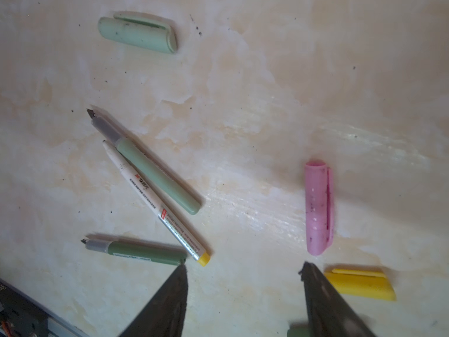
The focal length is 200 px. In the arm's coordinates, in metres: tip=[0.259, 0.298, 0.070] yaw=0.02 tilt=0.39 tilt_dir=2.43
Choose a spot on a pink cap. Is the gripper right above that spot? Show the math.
Pink cap: at (318, 208)
Spot straight below the gripper: (265, 218)
Error right in the image ≈ 0.035 m
Error up in the image ≈ 0.018 m
Image right, in the arm's axes = (cos(yaw), sin(yaw)) = (cos(0.02), sin(0.02)) = (1.000, 0.020)
Image up, in the arm's axes = (-sin(yaw), cos(yaw)) = (-0.020, 1.000)
Move = error right × image right + error up × image up = 0.035 × (1.000, 0.020) + 0.018 × (-0.020, 1.000) = (0.035, 0.019) m
New position = tip + move = (0.259, 0.298) + (0.035, 0.019) = (0.294, 0.317) m
Distance to move = √(0.035² + 0.019²) = 0.040 m
Lined up (within 0.02 m)? 0.040 ≥ 0.02, so no
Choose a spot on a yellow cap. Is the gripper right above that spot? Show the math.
Yellow cap: at (360, 284)
Spot straight below the gripper: (265, 218)
Error right in the image ≈ 0.064 m
Error up in the image ≈ -0.030 m
Image right, in the arm's axes = (cos(yaw), sin(yaw)) = (cos(0.02), sin(0.02)) = (1.000, 0.020)
Image up, in the arm's axes = (-sin(yaw), cos(yaw)) = (-0.020, 1.000)
Move = error right × image right + error up × image up = 0.064 × (1.000, 0.020) + (-0.030) × (-0.020, 1.000) = (0.065, -0.029) m
New position = tip + move = (0.259, 0.298) + (0.065, -0.029) = (0.324, 0.269) m
Distance to move = √(0.065² + (-0.029)²) = 0.071 m
Lined up (within 0.02 m)? 0.071 ≥ 0.02, so no
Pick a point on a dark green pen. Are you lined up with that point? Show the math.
Dark green pen: at (142, 253)
Spot straight below the gripper: (265, 218)
Error right in the image ≈ -0.110 m
Error up in the image ≈ -0.044 m
Image right, in the arm's axes = (cos(yaw), sin(yaw)) = (cos(0.02), sin(0.02)) = (1.000, 0.020)
Image up, in the arm's axes = (-sin(yaw), cos(yaw)) = (-0.020, 1.000)
Move = error right × image right + error up × image up = -0.110 × (1.000, 0.020) + (-0.044) × (-0.020, 1.000) = (-0.109, -0.046) m
New position = tip + move = (0.259, 0.298) + (-0.109, -0.046) = (0.150, 0.252) m
Distance to move = √((-0.109)² + (-0.046)²) = 0.118 m
Lined up (within 0.02 m)? 0.118 ≥ 0.02, so no
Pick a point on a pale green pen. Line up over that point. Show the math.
Pale green pen: at (155, 175)
Spot straight below the gripper: (265, 218)
Error right in the image ≈ -0.086 m
Error up in the image ≈ 0.028 m
Image right, in the arm's axes = (cos(yaw), sin(yaw)) = (cos(0.02), sin(0.02)) = (1.000, 0.020)
Image up, in the arm's axes = (-sin(yaw), cos(yaw)) = (-0.020, 1.000)
Move = error right × image right + error up × image up = -0.086 × (1.000, 0.020) + 0.028 × (-0.020, 1.000) = (-0.087, 0.026) m
New position = tip + move = (0.259, 0.298) + (-0.087, 0.026) = (0.172, 0.324) m
Distance to move = √((-0.087)² + 0.026²) = 0.091 m
Lined up already (within 0.02 m)? 0.091 ≥ 0.02, so no
